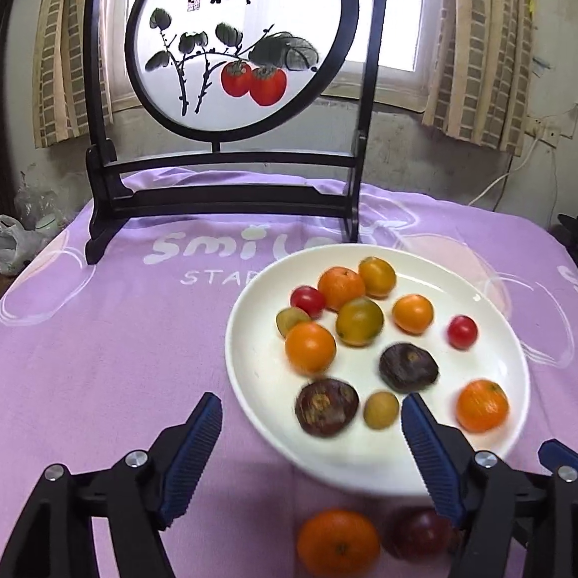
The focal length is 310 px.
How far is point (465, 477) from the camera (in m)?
0.069
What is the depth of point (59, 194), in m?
0.866
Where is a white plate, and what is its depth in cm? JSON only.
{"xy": [465, 291], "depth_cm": 29.2}
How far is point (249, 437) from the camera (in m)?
0.200
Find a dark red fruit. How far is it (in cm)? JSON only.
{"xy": [420, 534], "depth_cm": 13.2}
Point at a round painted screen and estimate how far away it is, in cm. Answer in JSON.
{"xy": [226, 202], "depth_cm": 36.6}
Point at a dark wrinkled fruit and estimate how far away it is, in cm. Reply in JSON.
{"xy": [326, 406], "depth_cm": 19.2}
